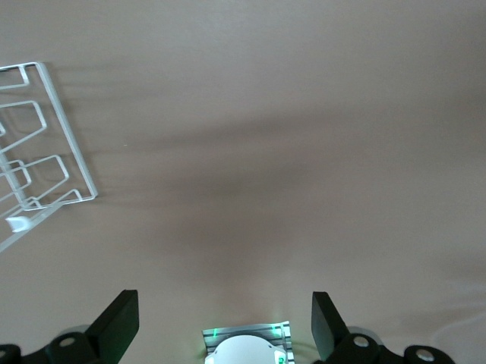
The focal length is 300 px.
Question: In this image, is the rack at (x=71, y=140) less than 60 cm from the tips of the fingers? Reply YES or NO.
Answer: YES

